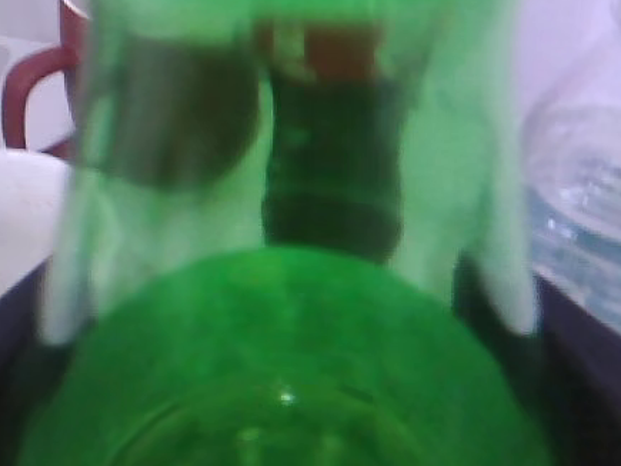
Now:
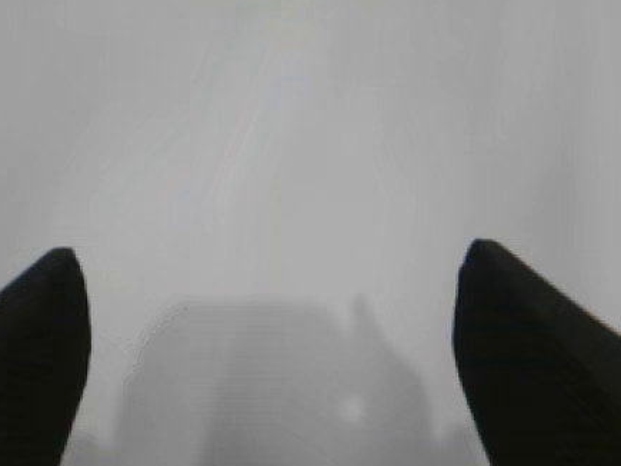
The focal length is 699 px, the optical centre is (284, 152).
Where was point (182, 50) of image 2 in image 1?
out of view
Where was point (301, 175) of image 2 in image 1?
out of view
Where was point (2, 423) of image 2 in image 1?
on the gripper
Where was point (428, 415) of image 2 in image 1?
out of view
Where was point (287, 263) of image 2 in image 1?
out of view
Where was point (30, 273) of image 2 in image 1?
on the gripper
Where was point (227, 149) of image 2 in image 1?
out of view
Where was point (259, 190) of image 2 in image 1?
out of view
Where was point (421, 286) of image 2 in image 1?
out of view
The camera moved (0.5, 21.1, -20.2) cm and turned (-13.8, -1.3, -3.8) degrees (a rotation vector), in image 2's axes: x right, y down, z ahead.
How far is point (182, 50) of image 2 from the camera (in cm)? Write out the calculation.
Match in image 1: out of view, so can't triangulate
Depth by eye: about 33.8 cm
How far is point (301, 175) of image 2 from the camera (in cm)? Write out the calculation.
Match in image 1: out of view, so can't triangulate
Depth by eye: about 30.4 cm
